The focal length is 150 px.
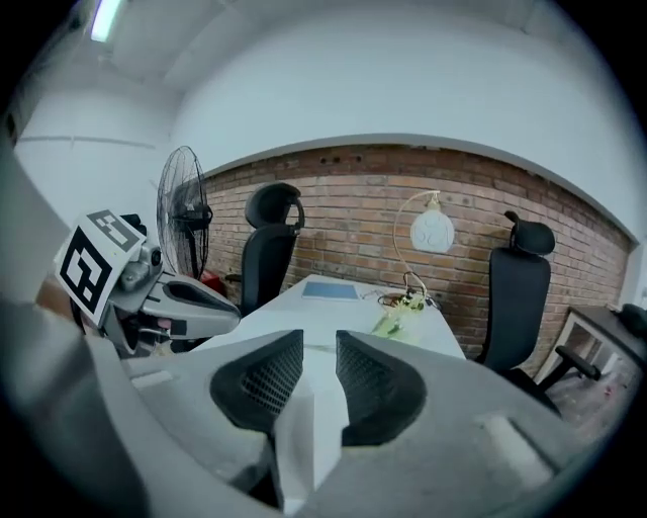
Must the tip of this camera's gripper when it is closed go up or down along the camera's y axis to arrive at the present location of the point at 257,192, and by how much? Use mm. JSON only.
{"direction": "up", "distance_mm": 253}

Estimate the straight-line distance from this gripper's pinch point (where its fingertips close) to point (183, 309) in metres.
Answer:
0.125

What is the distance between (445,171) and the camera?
0.550 m

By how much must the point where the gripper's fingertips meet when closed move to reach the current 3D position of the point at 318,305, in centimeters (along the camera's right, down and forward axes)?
(-0.4, 11.6, 41.7)

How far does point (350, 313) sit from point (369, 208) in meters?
0.505

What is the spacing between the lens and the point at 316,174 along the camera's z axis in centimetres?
79.3

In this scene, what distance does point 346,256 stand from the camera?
0.807m

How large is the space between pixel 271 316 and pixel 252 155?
35.54 inches

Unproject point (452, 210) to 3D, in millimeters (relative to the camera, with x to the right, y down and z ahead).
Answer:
(605, -212, 574)

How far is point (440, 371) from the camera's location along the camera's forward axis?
0.048 m

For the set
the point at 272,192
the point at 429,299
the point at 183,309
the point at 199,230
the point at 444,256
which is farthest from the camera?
the point at 199,230

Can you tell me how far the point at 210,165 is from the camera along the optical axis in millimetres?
951

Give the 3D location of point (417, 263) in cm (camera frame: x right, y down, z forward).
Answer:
(46.1, 3.3, 67.8)

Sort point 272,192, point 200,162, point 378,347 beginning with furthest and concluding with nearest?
point 200,162 → point 272,192 → point 378,347

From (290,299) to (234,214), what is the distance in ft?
3.059

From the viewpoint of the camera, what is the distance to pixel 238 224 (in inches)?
42.76

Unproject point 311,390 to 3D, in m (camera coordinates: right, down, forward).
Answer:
(-0.018, 0.235, 0.222)

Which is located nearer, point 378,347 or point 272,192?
point 378,347

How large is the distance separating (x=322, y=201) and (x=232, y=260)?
2.950 feet

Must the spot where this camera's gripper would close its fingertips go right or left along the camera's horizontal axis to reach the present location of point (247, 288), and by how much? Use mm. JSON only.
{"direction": "left", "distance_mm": 210}

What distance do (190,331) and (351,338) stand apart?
14.9cm

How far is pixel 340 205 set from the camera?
0.777 meters

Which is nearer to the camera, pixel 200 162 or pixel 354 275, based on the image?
pixel 354 275

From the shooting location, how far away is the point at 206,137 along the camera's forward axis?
0.941m

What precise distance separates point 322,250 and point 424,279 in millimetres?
548

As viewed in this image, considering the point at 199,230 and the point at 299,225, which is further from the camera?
the point at 199,230

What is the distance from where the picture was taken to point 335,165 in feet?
2.445
